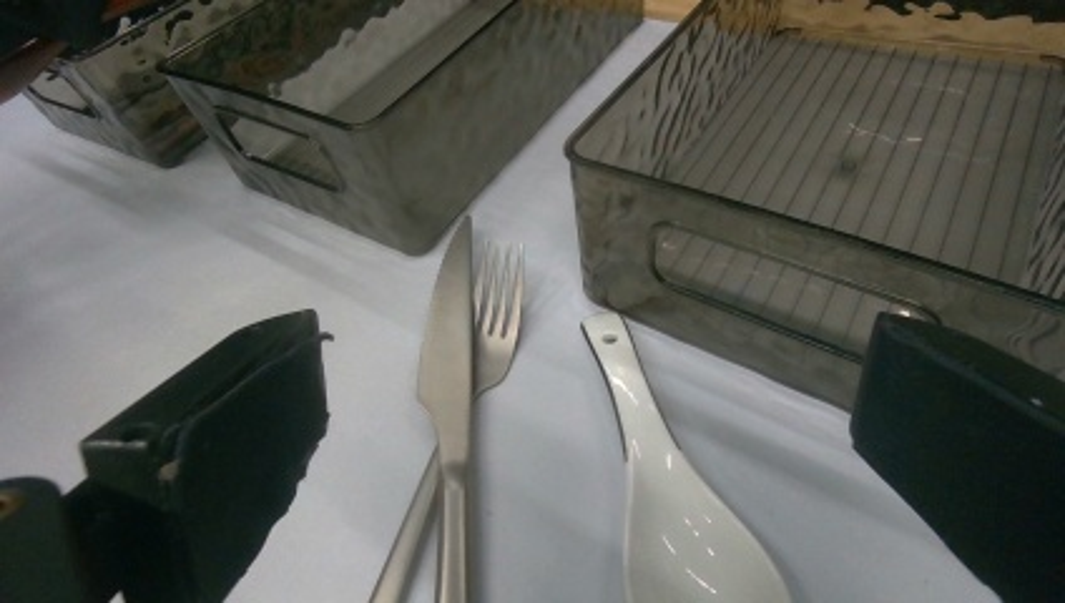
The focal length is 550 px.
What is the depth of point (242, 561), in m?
0.067
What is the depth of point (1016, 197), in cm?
23.7
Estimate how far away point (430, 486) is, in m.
0.192
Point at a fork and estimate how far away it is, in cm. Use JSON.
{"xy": [501, 272], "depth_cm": 25.5}
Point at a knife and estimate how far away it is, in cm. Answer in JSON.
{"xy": [445, 370], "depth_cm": 21.3}
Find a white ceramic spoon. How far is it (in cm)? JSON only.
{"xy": [697, 559], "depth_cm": 16.0}
